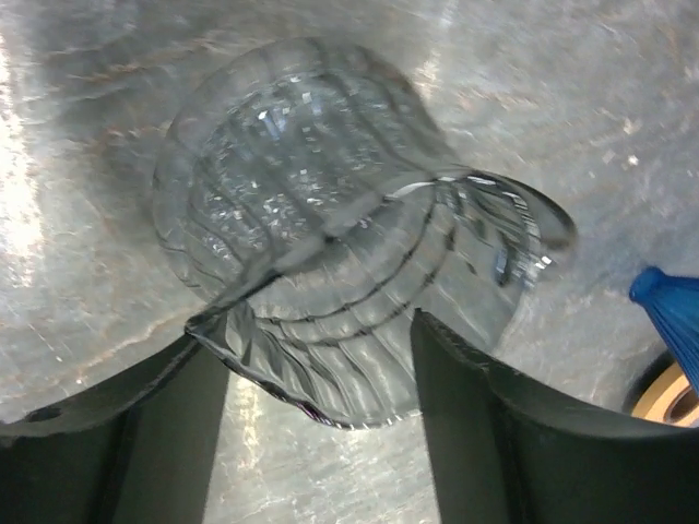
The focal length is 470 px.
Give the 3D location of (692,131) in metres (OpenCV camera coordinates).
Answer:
(0.207, -0.079, 0.294)

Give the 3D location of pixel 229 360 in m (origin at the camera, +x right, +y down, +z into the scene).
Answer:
(-0.035, 0.029, 0.135)

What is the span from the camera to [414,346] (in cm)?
14.0

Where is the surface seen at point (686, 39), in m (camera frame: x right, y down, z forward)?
(0.174, -0.115, 0.251)

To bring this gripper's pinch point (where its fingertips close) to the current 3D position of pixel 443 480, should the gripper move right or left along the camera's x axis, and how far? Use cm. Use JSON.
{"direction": "right", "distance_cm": 3.1}

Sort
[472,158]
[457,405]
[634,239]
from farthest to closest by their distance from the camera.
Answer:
[634,239], [472,158], [457,405]

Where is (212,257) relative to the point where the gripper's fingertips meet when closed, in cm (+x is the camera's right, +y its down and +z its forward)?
(-4.3, -2.1, 2.8)

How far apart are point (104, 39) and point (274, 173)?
0.220 ft

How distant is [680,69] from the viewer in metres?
0.261

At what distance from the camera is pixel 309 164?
17.2cm

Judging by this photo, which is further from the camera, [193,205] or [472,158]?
[472,158]

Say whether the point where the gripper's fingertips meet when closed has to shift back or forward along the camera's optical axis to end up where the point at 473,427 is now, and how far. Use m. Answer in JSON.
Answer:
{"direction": "back", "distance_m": 0.064}

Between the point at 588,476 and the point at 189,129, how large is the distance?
155mm

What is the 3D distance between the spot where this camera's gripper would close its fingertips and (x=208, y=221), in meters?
0.061

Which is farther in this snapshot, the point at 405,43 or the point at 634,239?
the point at 634,239

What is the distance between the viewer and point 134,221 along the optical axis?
0.559 ft

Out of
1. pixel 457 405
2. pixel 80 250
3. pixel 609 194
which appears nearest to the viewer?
pixel 457 405

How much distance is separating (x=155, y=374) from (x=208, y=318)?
0.042 m

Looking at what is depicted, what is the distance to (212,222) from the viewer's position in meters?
0.173

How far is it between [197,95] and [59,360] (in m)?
0.120

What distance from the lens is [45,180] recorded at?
150 mm

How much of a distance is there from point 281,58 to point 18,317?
0.136 metres

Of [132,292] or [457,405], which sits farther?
[132,292]

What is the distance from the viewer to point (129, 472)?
0.220 feet

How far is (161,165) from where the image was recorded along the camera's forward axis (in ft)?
0.541

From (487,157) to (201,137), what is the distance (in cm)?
13.6

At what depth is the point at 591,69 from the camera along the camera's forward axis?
0.232 m
